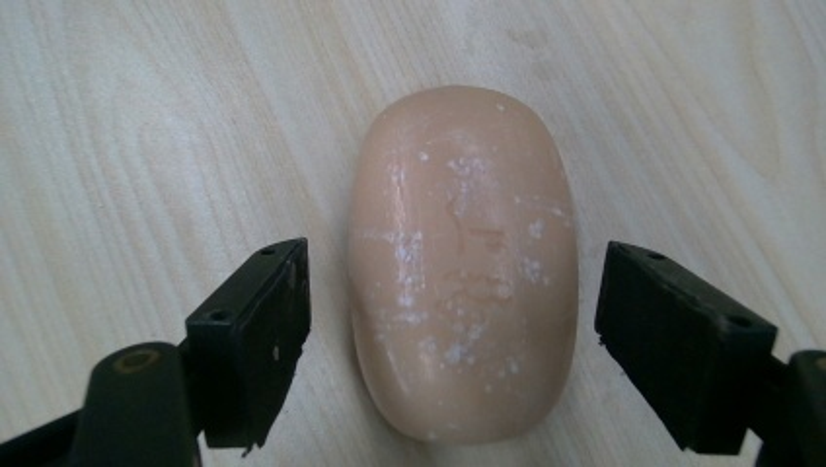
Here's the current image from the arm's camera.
<question>How far away does the peach oval soap bar located at (462,246) sit from the point where this was shot, in centimetres? No need to be exact.</question>
<answer>around 10 centimetres</answer>
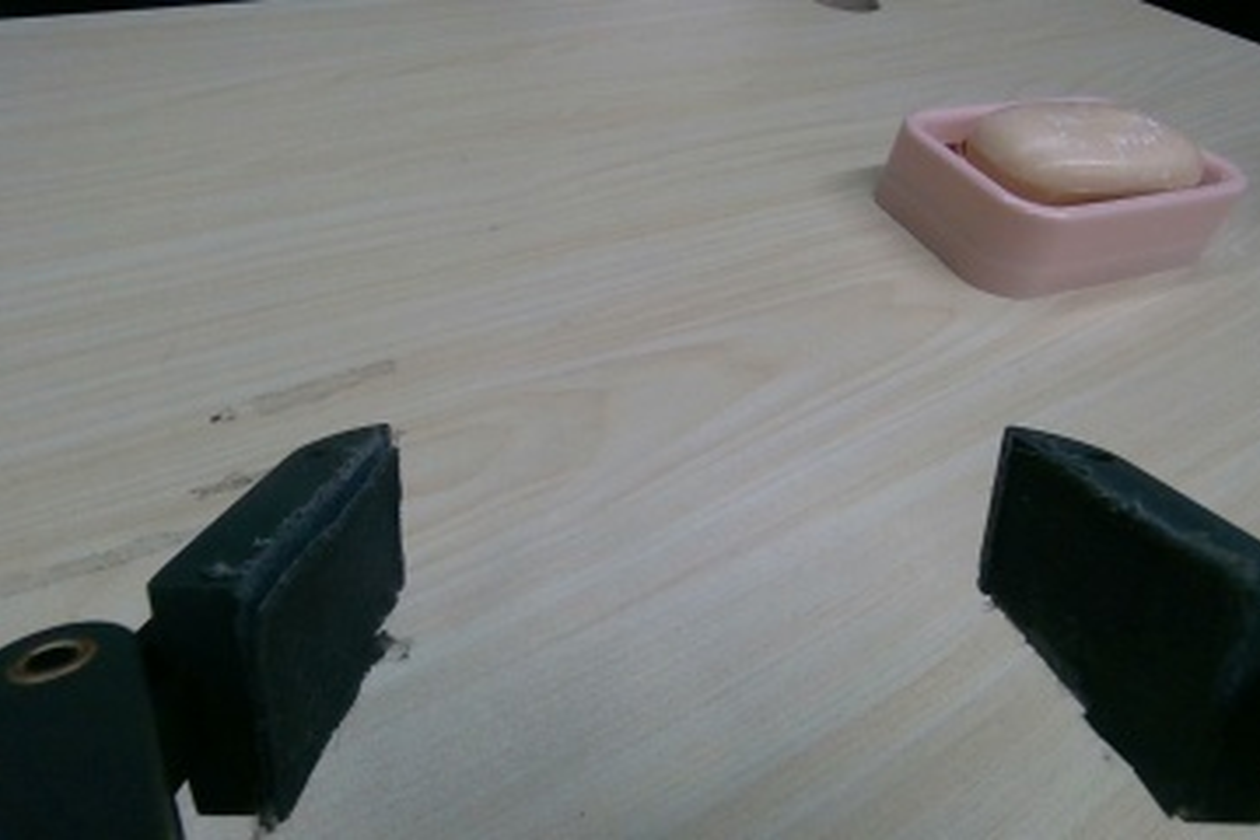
<question>How far away does the pink soap dish located at (1027,250) sit from the point where this was shot, in centimetres? No need to be exact.</question>
<answer>around 27 centimetres</answer>
